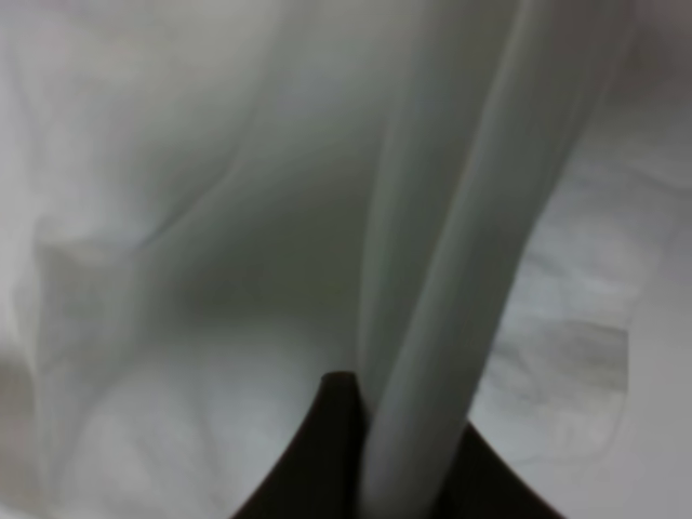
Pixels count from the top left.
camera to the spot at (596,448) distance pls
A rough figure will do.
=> 22 centimeters
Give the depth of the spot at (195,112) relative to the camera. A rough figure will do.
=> 19 centimeters
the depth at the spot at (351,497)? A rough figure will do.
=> 9 centimeters
